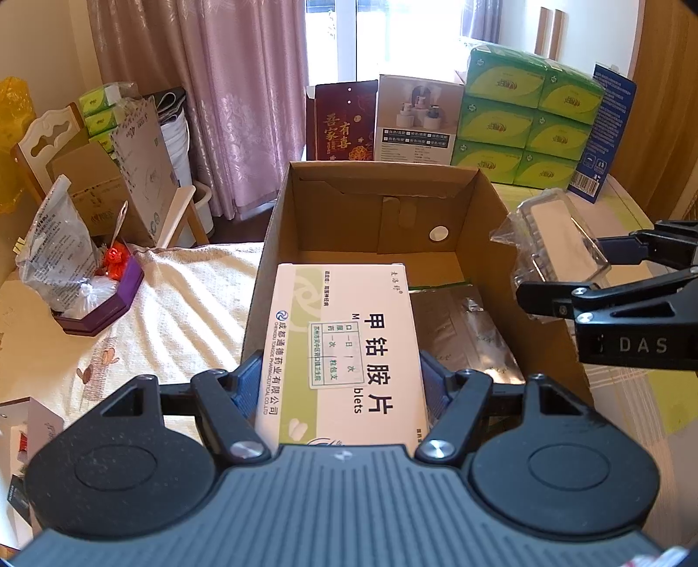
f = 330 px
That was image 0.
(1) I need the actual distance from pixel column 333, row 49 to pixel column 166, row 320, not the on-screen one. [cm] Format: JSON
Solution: {"result_cm": 136.0}
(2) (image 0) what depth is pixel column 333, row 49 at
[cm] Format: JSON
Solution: {"result_cm": 126.1}
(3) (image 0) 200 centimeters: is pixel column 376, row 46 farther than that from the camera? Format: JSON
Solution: {"result": false}
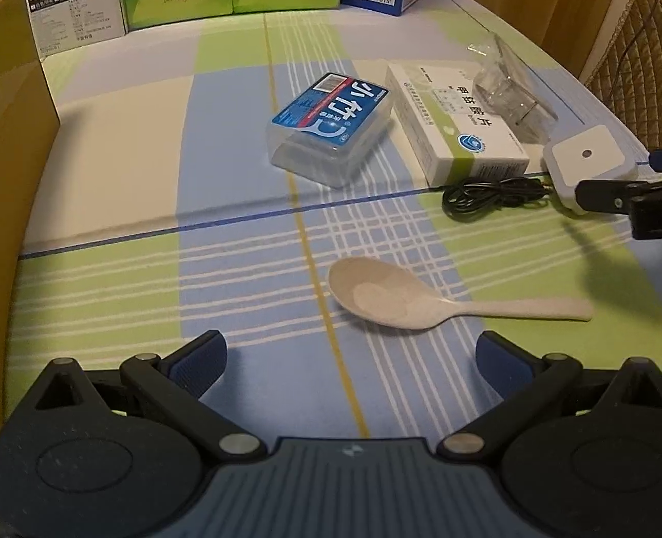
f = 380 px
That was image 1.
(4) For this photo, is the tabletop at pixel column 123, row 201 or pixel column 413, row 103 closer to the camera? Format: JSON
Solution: {"result": "tabletop at pixel column 123, row 201"}
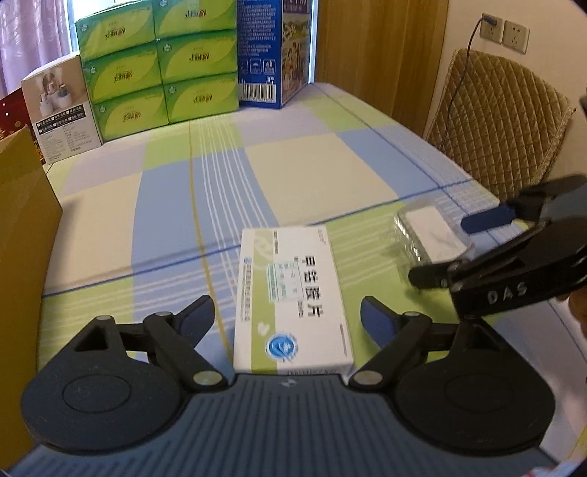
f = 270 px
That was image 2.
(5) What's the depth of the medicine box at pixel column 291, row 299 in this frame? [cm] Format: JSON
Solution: {"result_cm": 17.5}
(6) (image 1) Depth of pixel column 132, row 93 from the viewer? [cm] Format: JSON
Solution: {"result_cm": 27.0}
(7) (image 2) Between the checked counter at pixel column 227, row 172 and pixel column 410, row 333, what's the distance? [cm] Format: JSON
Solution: {"result_cm": 28.6}
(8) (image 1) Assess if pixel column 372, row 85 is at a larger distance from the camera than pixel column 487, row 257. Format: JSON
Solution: {"result": true}
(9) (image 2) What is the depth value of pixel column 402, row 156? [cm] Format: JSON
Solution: {"result_cm": 36.2}
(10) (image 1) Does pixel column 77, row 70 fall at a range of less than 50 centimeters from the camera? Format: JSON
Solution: {"result": true}
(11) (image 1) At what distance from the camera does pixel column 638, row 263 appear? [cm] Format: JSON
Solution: {"result_cm": 20.9}
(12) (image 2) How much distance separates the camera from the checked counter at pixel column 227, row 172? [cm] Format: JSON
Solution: {"result_cm": 32.0}
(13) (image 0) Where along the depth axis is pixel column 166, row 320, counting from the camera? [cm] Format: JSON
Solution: {"result_cm": 65.9}
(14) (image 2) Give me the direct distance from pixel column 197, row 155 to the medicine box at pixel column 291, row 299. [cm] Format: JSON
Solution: {"result_cm": 26.3}
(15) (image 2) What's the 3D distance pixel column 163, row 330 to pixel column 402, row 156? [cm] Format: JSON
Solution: {"result_cm": 37.7}
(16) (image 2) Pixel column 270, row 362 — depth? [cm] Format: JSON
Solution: {"result_cm": 14.4}
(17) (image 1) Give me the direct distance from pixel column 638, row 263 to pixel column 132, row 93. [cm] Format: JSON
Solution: {"result_cm": 42.1}
